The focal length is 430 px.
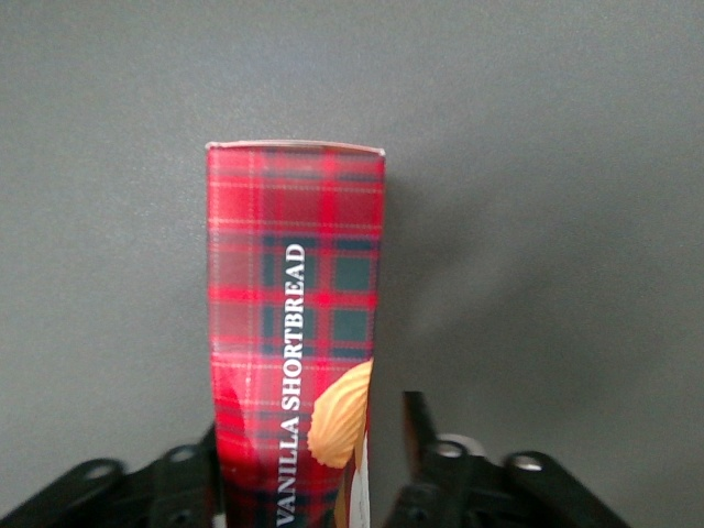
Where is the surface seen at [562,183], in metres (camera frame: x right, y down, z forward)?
(0.094, -0.039, 0.193)

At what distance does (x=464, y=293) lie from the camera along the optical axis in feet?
0.658

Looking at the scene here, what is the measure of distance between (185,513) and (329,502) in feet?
0.126

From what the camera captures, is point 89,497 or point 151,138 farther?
point 151,138

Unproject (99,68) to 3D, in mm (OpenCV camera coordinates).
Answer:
(-112, -88, 186)

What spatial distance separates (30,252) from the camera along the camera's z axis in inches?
7.81

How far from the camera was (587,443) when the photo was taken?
213mm

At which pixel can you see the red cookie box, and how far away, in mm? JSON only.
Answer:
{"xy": [295, 320], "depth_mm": 100}

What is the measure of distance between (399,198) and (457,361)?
83 mm

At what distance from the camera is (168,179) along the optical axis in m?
0.193

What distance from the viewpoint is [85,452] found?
0.214 metres

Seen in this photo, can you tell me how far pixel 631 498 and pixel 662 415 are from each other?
4.7 centimetres

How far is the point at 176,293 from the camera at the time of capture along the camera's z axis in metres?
0.201

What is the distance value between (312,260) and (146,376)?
15.4 cm

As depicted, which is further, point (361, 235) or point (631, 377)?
point (631, 377)

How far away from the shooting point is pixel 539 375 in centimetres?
20.7

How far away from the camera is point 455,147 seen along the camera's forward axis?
0.190 meters

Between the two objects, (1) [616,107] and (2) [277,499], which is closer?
(2) [277,499]
